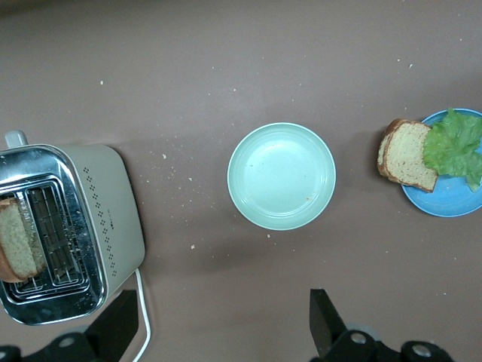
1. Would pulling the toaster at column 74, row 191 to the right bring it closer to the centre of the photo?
yes
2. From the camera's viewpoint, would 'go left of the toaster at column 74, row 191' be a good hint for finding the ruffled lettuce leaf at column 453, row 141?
no
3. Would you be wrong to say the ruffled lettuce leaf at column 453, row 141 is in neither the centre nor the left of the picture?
no
